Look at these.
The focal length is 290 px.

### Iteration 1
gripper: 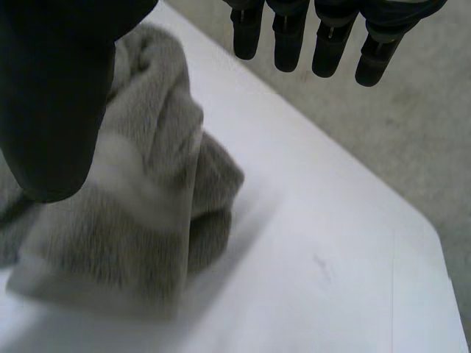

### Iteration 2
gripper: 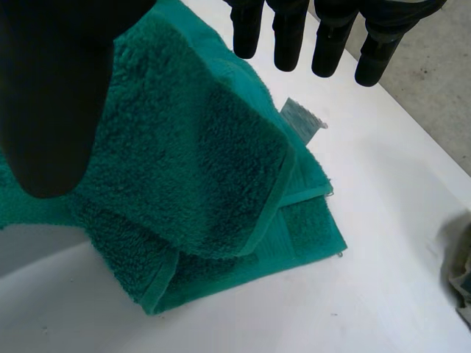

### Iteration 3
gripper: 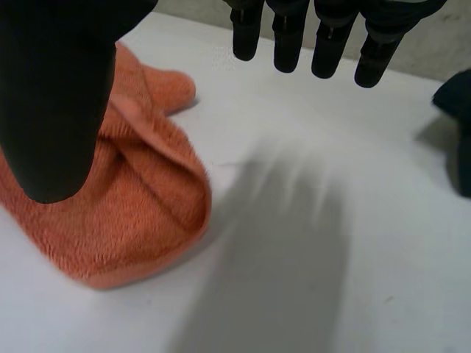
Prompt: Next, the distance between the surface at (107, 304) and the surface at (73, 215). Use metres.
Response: Estimated: 0.068 m.

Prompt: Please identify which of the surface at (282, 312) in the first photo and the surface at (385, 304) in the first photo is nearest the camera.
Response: The surface at (282, 312) in the first photo, it seems.

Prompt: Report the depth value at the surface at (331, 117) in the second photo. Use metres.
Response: 0.401 m from the camera.

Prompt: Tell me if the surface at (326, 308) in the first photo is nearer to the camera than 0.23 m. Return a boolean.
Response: false

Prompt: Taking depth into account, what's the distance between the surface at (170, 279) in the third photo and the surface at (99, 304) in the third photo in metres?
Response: Just about 0.039 m.

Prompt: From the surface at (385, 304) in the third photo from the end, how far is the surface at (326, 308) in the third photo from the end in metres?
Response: approx 0.106 m

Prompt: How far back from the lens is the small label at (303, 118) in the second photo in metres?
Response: I'd say 0.264 m.

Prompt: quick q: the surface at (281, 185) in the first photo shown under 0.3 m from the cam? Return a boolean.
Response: false

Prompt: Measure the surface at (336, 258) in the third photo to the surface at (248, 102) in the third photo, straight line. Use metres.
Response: Just about 0.225 m.

